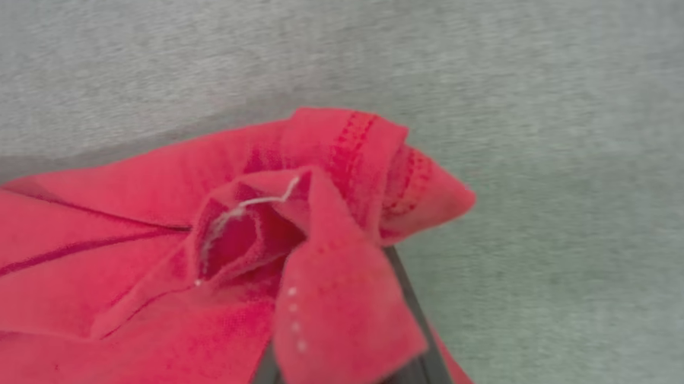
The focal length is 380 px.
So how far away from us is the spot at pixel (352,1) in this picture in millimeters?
154
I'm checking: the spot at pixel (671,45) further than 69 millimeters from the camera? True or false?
True.
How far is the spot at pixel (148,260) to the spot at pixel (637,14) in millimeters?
215
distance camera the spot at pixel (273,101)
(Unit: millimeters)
161
